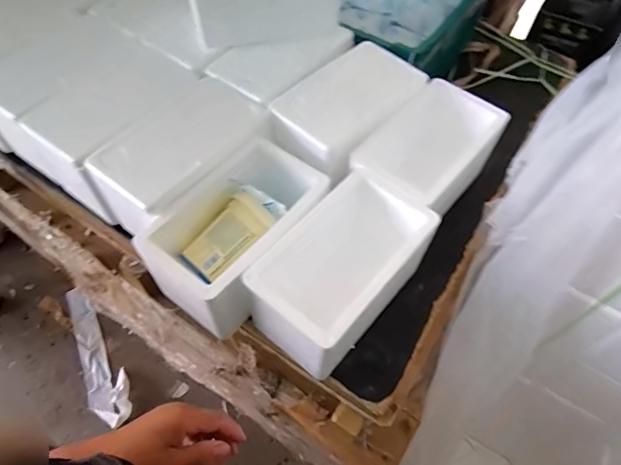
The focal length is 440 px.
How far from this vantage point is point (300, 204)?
62.4 centimetres

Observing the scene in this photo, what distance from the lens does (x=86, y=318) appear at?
1.52m

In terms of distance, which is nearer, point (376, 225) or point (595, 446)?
point (376, 225)

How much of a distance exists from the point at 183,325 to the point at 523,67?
94.4cm

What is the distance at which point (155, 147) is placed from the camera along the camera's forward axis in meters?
0.75

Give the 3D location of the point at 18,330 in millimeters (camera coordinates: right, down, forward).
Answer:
(-964, 325, 1471)

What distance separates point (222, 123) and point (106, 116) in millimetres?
285

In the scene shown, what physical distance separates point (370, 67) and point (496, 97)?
368mm

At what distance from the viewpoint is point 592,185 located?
0.43m

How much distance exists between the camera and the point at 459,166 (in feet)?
2.17

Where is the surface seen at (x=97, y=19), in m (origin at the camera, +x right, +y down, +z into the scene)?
(-0.384, -0.386, 0.808)

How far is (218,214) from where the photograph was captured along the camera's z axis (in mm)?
678

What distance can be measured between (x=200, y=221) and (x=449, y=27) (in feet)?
2.07

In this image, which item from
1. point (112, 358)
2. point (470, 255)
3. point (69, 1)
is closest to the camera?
point (470, 255)

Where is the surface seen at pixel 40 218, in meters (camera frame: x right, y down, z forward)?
(-0.569, -0.029, 0.939)

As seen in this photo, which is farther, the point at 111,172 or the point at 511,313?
the point at 111,172

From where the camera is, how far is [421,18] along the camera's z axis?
39.45 inches

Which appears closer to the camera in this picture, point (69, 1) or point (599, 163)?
point (599, 163)

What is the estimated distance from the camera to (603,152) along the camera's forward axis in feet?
1.35

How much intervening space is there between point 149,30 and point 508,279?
2.463 ft

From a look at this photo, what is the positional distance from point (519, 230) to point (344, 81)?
0.43m

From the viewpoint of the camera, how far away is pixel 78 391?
139.9 cm

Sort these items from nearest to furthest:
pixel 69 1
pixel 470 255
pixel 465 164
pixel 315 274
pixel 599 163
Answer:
1. pixel 599 163
2. pixel 315 274
3. pixel 465 164
4. pixel 470 255
5. pixel 69 1
